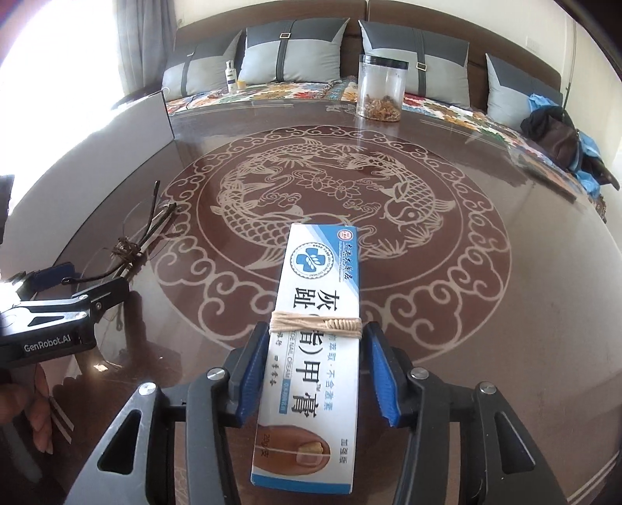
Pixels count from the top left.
which farther the surface at <456, 168> vs the surface at <491, 318> - the surface at <456, 168>
camera-nearest of the surface at <280, 370> and the surface at <336, 136> - the surface at <280, 370>
the surface at <380, 350> range from camera - 92 millimetres
the surface at <183, 148> distance from lens - 297 millimetres
estimated depth of the surface at <371, 133> - 300 millimetres
spatial distance the surface at <280, 370> to the surface at <491, 318> - 140 millimetres
